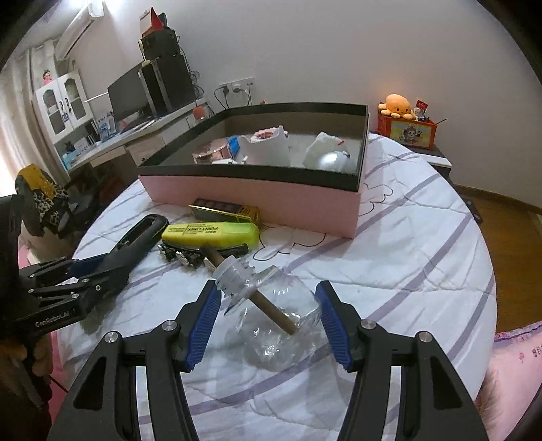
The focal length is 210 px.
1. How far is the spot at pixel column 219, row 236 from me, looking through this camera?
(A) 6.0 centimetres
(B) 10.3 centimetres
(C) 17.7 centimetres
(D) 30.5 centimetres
C
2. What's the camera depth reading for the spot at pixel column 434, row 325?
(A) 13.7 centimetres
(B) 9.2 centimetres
B
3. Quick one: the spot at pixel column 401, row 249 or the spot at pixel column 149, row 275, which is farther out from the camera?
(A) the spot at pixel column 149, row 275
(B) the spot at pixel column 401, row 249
A
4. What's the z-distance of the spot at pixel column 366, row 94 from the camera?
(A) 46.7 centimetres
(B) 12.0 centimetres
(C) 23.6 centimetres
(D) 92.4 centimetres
D
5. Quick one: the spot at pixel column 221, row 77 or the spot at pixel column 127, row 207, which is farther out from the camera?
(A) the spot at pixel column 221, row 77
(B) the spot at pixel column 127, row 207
A
